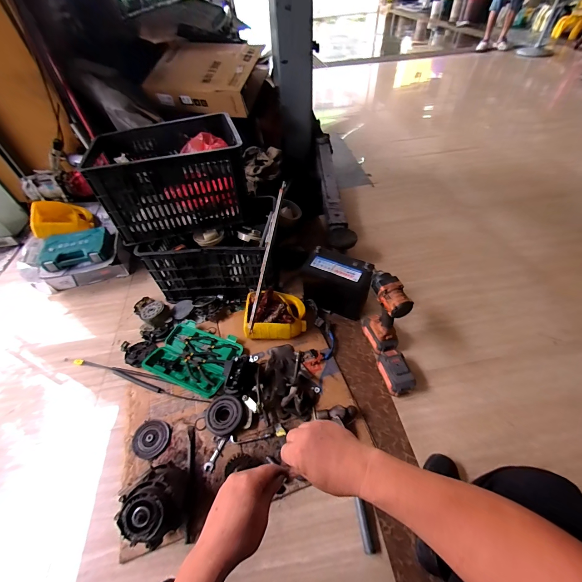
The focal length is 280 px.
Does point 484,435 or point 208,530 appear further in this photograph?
point 484,435

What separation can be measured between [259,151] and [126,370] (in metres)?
1.233

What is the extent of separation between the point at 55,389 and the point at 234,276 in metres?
0.745

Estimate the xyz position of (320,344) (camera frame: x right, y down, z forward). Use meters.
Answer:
(0.109, 0.198, 1.038)

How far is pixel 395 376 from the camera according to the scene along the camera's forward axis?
34.52 inches

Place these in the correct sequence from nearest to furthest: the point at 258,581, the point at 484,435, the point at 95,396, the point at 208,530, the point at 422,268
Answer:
1. the point at 208,530
2. the point at 258,581
3. the point at 484,435
4. the point at 95,396
5. the point at 422,268

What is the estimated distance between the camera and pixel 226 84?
149.7 centimetres

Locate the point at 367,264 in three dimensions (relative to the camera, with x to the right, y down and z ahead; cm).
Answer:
(26.8, -9.2, 99.4)

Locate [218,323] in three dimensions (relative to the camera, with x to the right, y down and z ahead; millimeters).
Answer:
(-287, 129, 1120)

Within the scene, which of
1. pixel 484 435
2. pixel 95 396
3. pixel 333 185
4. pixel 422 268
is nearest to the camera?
pixel 484 435

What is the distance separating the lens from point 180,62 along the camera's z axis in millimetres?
1675

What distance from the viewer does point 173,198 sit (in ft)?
3.239

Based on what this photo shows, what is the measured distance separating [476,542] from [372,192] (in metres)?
1.686

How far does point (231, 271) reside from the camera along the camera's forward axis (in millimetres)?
1115

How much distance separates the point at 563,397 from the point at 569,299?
42.0 cm

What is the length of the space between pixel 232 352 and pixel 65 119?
5.046 ft

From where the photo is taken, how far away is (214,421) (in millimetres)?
847

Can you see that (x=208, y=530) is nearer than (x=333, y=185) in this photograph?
Yes

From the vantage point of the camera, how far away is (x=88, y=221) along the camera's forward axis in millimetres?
1414

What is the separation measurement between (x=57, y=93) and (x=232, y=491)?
1958 mm

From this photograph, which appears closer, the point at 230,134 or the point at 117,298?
the point at 230,134

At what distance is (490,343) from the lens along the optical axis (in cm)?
98.2

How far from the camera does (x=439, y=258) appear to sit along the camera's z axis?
128.8cm
